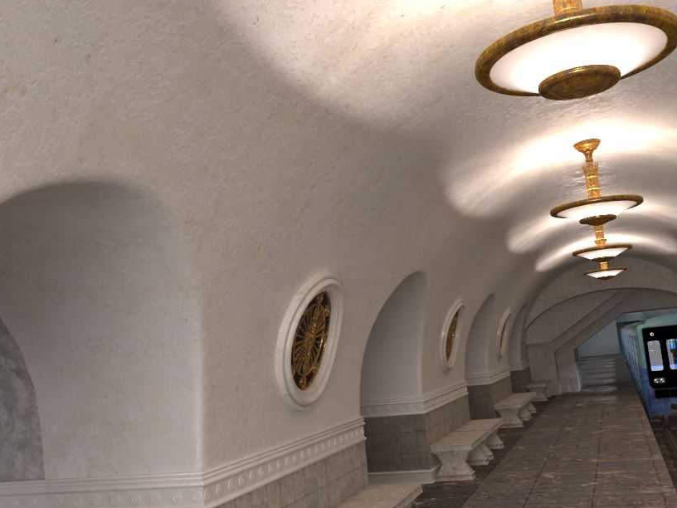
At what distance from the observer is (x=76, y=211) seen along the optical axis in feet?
13.4

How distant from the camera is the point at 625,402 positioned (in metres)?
18.6

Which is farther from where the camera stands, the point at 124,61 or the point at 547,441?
the point at 547,441

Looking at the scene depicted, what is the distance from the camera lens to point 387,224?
724 cm

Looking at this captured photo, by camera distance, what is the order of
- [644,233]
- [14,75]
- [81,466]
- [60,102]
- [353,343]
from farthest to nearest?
1. [644,233]
2. [353,343]
3. [81,466]
4. [60,102]
5. [14,75]

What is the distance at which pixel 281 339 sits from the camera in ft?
19.5

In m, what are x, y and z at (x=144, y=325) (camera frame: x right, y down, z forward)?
(-1.29, 0.48, 4.93)

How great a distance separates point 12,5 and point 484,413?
48.4 ft

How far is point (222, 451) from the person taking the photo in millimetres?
5198

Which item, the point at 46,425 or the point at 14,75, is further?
the point at 46,425

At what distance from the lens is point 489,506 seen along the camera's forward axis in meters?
8.48

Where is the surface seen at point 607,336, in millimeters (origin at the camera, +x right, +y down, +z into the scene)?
(21066, 6459, 56848)

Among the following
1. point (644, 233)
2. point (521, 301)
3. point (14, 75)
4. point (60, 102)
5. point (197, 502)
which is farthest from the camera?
point (521, 301)

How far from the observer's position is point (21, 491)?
17.7 ft

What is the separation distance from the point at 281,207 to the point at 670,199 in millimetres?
8336

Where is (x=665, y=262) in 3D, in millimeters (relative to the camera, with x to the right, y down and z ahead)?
(8973, 238, 19879)

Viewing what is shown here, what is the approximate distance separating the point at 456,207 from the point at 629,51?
522 cm

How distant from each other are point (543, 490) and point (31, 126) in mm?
7868

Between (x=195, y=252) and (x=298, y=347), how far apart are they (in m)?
2.08

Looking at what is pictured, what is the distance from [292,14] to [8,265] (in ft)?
8.15

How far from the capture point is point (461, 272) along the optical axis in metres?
11.3

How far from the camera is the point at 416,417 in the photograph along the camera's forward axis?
10503 mm

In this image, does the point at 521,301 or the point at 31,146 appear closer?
the point at 31,146
